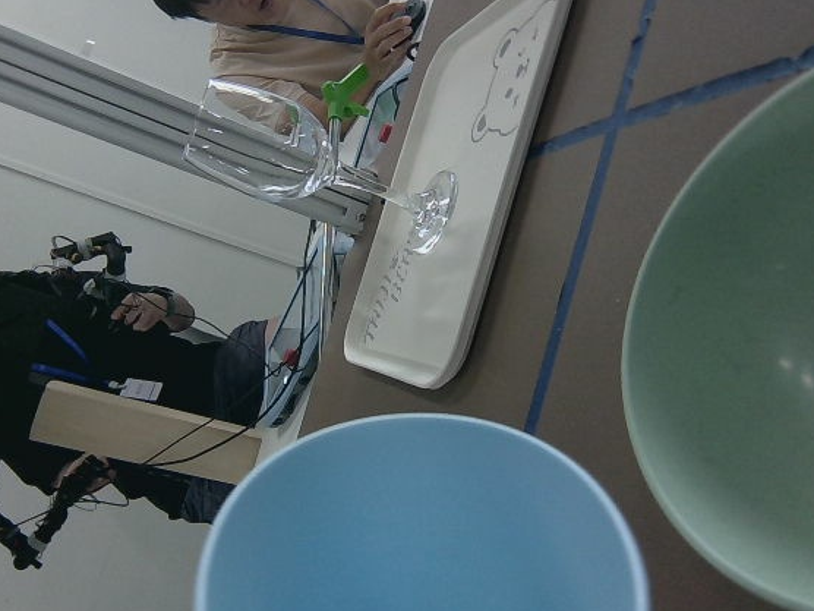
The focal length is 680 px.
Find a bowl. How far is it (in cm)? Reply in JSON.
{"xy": [410, 560], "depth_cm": 19.0}
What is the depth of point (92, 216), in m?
2.402
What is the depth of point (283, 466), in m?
0.177
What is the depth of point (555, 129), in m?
0.414
